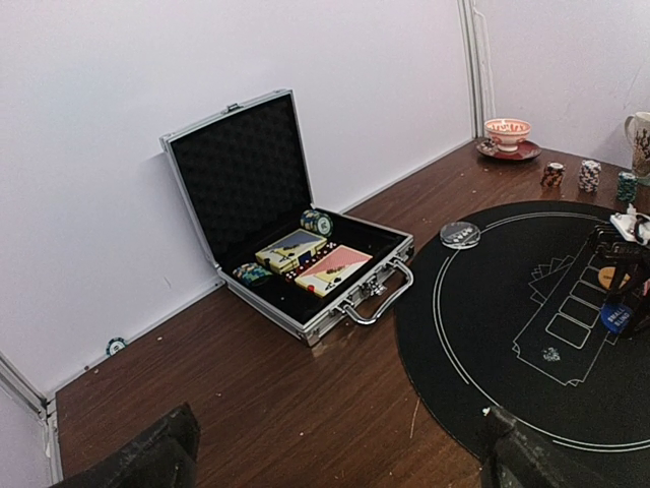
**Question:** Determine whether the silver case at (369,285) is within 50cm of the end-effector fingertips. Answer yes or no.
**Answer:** yes

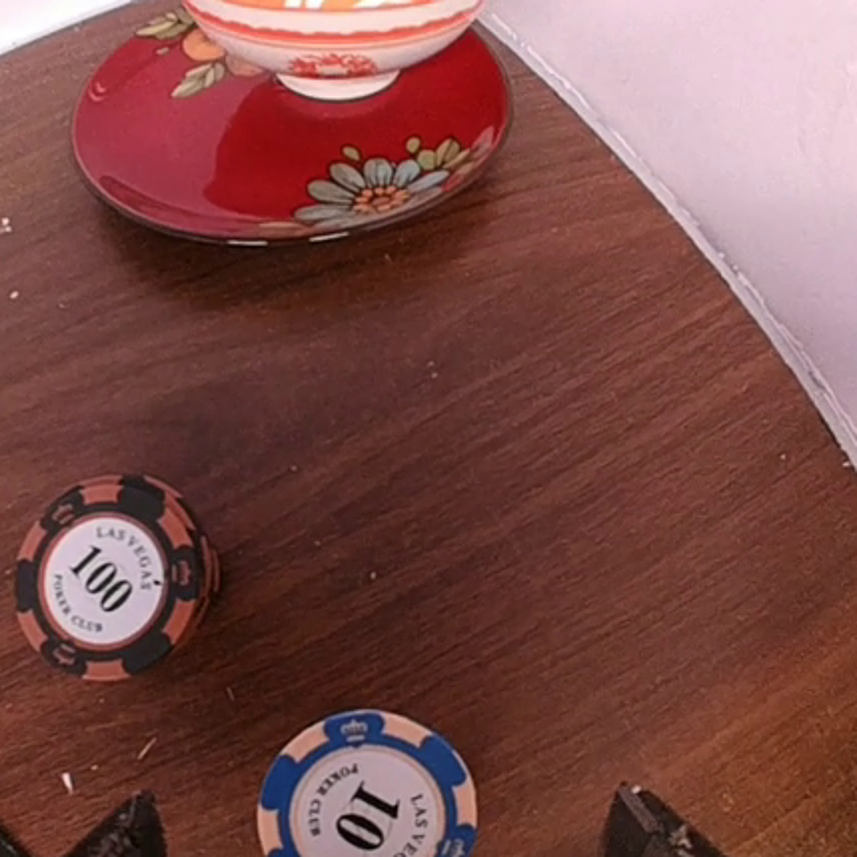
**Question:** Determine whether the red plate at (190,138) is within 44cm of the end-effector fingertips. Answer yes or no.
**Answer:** yes

